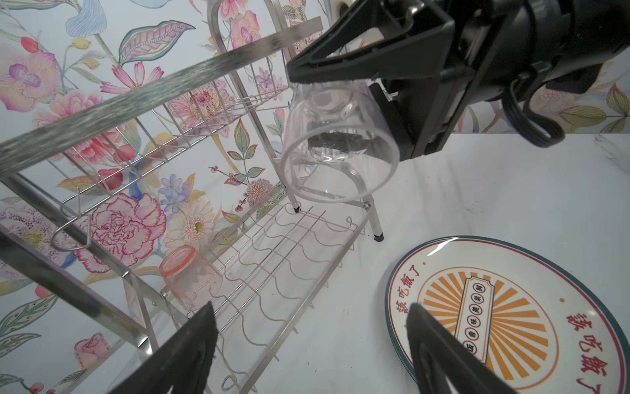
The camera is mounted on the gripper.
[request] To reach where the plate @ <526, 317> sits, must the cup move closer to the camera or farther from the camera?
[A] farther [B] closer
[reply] B
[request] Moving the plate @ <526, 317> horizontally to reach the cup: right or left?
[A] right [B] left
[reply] B
